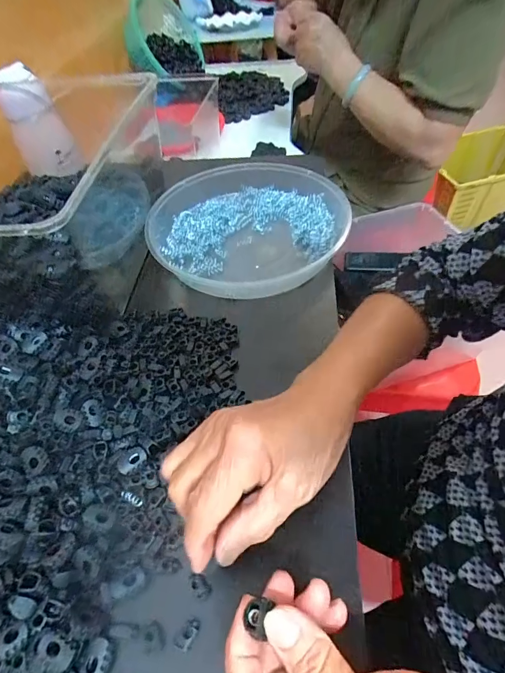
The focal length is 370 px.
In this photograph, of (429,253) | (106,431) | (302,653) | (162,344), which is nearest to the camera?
(302,653)

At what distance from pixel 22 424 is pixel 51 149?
41.9cm

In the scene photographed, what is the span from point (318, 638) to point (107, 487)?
169 millimetres

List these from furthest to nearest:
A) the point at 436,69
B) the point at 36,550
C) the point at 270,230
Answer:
1. the point at 436,69
2. the point at 270,230
3. the point at 36,550

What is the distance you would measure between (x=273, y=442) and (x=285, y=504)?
36mm

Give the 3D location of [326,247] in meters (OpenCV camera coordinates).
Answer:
(0.086, -0.103, 0.423)

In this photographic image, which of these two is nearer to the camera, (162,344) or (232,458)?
(232,458)

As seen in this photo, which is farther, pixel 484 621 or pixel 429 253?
pixel 429 253

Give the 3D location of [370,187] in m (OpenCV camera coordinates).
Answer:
(0.271, -0.343, 0.840)

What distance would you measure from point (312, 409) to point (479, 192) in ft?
5.28

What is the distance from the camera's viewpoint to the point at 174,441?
29.4 cm

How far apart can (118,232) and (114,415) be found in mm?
232

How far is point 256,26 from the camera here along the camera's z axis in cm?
120.9

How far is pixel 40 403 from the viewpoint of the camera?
0.927ft

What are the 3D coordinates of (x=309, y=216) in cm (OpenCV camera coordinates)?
(7.0, -15.0, 45.6)

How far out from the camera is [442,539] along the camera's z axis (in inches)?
11.17

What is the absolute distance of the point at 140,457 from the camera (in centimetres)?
27.7

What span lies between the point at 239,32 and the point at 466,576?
153.7cm

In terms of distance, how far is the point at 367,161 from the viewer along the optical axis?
764 mm

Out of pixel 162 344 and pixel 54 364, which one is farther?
pixel 162 344

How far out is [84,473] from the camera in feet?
0.88

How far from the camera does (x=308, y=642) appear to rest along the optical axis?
0.565ft

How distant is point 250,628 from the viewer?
17.9 cm
